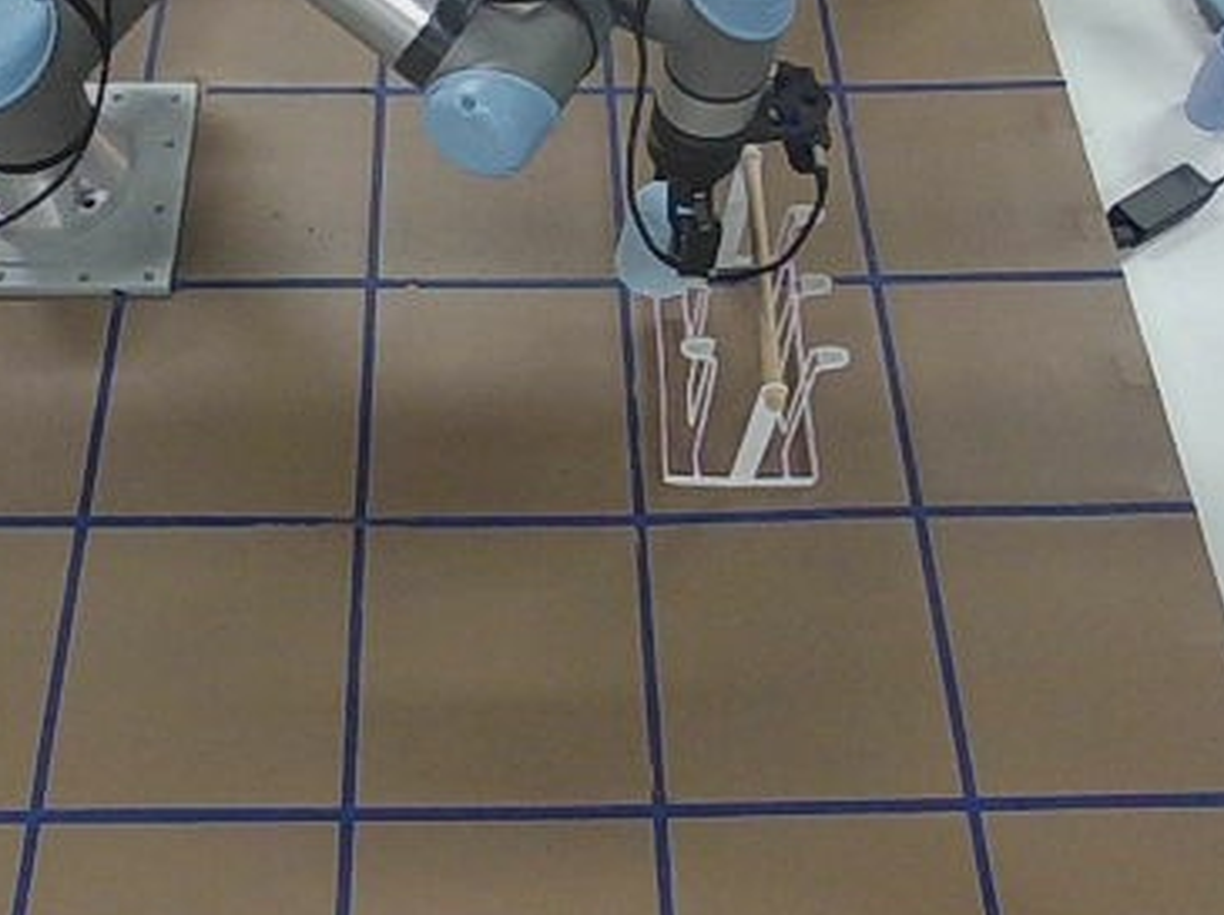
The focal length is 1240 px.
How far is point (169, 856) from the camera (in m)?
0.932
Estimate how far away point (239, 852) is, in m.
0.933
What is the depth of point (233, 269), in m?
1.193
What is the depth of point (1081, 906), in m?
0.910
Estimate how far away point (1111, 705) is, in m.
0.980
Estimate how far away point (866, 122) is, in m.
1.278
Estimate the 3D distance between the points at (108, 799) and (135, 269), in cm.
48.1
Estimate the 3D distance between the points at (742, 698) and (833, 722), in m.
0.072
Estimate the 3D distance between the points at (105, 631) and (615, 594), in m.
0.422
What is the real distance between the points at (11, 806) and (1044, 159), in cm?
111.7
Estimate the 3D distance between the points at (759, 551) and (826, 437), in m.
0.127
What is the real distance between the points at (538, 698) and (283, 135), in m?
0.626
